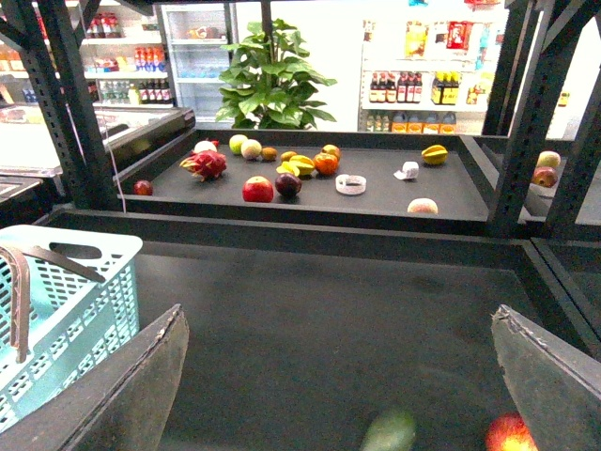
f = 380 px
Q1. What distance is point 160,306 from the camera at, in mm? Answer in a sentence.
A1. The z-distance from the camera to point 160,306 is 753 mm.

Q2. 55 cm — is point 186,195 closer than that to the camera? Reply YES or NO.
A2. NO

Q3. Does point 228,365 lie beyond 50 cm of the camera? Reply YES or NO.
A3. YES

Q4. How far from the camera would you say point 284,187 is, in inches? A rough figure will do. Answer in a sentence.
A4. In this image, the depth of point 284,187 is roughly 46 in.

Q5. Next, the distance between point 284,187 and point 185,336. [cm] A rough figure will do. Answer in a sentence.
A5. Point 284,187 and point 185,336 sit about 108 cm from each other.

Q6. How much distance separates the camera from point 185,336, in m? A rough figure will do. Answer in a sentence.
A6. The depth of point 185,336 is 0.10 m.

